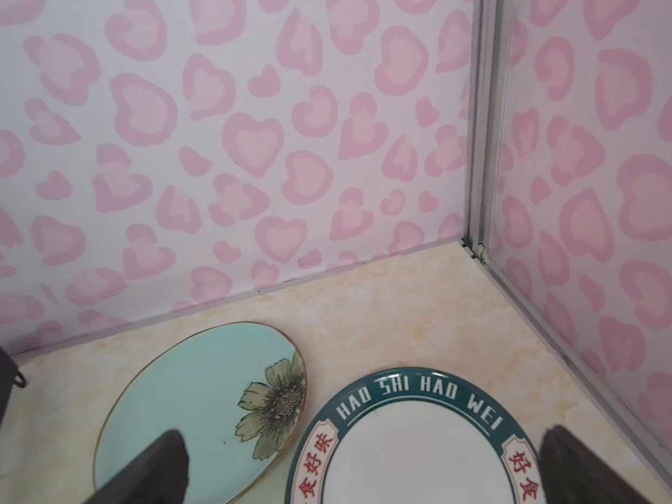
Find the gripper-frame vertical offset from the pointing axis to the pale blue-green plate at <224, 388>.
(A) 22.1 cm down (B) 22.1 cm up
A
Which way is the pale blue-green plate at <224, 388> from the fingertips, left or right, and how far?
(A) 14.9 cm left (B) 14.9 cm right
A
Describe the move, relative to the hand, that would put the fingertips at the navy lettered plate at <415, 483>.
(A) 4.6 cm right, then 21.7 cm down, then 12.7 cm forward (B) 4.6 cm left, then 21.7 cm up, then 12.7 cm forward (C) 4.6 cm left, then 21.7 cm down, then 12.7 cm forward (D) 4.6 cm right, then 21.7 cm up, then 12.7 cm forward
A
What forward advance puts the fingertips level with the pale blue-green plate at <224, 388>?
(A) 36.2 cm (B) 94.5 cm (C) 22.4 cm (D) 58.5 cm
C
